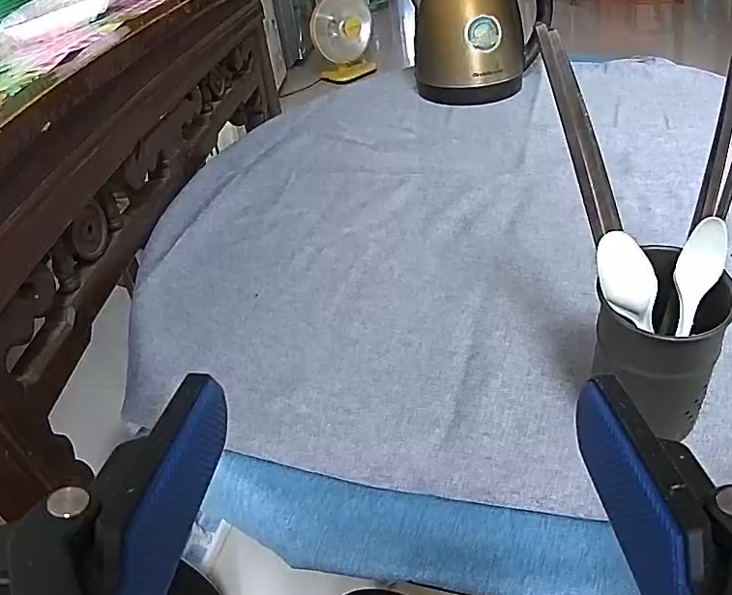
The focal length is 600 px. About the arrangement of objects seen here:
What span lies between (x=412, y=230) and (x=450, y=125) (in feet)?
0.793

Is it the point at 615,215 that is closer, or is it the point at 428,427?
the point at 615,215

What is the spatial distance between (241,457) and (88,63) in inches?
15.24

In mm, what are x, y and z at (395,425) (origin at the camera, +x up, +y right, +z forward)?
(-82, 18, 376)

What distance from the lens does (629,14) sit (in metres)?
3.192

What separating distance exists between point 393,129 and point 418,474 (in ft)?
1.668

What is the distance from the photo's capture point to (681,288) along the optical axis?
292mm

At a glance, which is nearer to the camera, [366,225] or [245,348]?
[245,348]

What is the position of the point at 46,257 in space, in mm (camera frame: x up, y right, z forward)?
(28, -286, 477)

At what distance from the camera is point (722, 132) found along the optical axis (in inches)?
10.98

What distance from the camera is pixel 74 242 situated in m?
0.503

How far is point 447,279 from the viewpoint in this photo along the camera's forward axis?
0.488 m

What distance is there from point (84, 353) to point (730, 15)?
4.143m

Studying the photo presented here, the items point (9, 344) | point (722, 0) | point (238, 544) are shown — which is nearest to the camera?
point (9, 344)

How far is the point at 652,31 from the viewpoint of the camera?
9.452 ft

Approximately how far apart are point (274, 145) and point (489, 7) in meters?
0.340

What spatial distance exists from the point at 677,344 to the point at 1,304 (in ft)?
1.460

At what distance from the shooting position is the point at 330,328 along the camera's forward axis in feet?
1.516

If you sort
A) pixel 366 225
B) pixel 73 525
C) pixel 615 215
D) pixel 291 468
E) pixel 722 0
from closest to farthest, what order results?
pixel 73 525 → pixel 615 215 → pixel 291 468 → pixel 366 225 → pixel 722 0

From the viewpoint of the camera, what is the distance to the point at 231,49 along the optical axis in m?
0.903

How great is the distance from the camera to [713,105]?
0.679 m

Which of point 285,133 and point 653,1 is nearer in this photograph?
point 285,133

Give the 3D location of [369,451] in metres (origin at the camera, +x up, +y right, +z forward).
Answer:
(-0.096, 0.002, 0.362)
